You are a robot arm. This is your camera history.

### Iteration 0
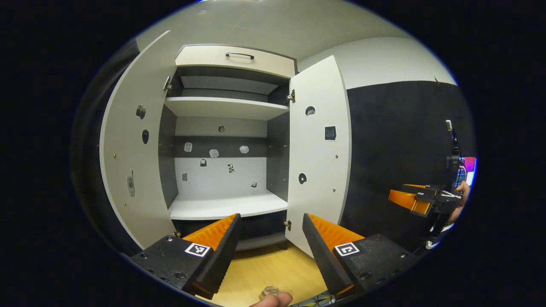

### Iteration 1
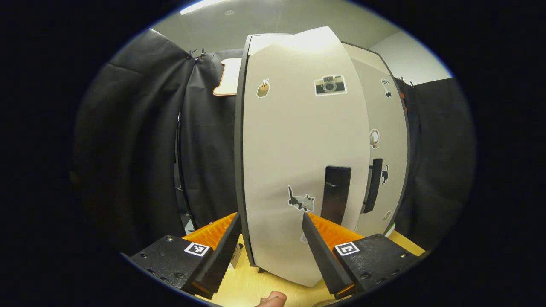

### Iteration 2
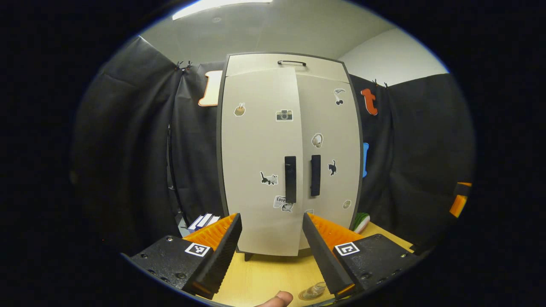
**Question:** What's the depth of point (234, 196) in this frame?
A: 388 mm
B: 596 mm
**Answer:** A

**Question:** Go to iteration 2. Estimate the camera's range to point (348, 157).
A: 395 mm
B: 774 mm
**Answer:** A

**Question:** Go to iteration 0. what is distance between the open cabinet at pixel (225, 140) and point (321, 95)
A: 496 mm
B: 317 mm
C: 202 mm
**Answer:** A

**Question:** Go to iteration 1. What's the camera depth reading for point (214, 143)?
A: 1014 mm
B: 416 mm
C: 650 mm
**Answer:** C

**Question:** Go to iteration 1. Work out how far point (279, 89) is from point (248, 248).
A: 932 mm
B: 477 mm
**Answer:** B

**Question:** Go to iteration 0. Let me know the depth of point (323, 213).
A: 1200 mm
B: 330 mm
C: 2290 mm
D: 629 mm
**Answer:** B

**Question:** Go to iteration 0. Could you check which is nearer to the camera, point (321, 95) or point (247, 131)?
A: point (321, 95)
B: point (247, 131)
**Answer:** A

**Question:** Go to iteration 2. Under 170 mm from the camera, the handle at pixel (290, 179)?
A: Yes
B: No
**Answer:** B

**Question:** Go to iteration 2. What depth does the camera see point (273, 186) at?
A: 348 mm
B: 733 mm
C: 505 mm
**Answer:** A

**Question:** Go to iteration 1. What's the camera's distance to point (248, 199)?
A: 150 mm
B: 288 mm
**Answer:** B

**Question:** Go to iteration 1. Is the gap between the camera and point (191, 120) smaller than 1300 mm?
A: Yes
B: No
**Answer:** A

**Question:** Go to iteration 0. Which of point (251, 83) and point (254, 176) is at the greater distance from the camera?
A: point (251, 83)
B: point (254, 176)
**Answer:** B

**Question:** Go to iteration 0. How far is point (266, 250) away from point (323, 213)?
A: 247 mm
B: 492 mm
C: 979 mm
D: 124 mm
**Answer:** B

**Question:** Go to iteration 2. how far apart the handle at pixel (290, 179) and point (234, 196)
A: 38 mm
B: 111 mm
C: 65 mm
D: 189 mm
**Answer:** D

